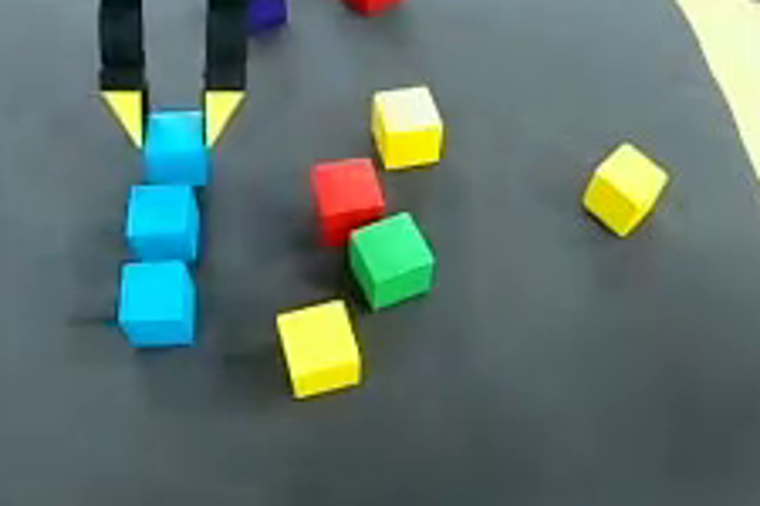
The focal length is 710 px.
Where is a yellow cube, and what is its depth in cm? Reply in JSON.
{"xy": [319, 342], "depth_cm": 31.2}
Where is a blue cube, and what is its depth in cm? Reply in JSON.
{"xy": [153, 285], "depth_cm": 32.9}
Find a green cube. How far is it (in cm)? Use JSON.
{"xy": [393, 264], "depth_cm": 32.6}
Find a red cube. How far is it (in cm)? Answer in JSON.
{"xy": [349, 190], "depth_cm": 34.6}
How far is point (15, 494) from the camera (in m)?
0.31
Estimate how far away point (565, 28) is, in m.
0.44
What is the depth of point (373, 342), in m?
0.34
